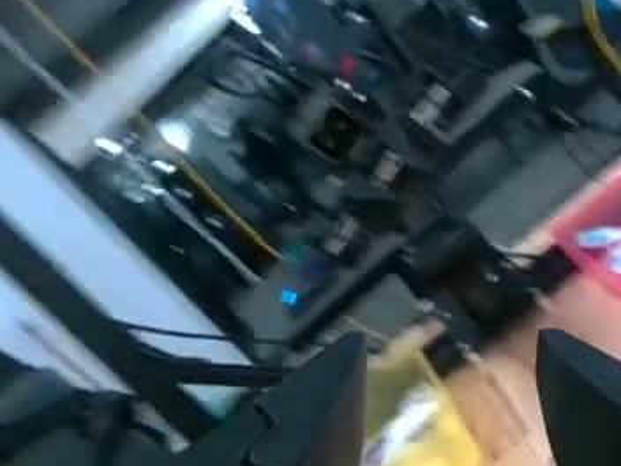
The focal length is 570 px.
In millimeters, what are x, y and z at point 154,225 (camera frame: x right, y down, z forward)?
(-968, -46, 3842)

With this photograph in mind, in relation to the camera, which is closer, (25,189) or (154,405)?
(154,405)

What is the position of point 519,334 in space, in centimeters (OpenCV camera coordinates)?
(24.1, 11.7, 62.7)

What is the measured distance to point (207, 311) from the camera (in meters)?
3.907

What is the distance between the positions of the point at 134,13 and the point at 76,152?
90.8 centimetres

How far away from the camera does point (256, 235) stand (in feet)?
12.645

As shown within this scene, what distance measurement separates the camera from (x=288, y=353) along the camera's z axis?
1.059m

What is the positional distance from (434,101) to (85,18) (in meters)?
3.613

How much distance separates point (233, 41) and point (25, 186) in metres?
1.507

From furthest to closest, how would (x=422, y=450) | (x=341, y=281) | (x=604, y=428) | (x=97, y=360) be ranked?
(x=341, y=281)
(x=97, y=360)
(x=422, y=450)
(x=604, y=428)

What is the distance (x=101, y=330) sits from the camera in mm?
658

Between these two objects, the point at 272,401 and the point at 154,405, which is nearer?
the point at 272,401

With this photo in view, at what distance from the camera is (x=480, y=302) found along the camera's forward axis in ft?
2.168

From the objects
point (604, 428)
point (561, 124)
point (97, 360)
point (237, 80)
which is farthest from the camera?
point (237, 80)

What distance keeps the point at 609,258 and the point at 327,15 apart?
81.2 cm

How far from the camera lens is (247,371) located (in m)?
0.681

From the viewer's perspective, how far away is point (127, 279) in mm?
3784

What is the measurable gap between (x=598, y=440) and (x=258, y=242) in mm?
3817

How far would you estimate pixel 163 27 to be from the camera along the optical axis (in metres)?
3.665

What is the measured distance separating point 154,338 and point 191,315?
10.581 feet

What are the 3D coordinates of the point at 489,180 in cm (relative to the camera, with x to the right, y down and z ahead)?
(116.6, -34.0, 360.1)

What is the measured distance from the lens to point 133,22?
3.649 metres
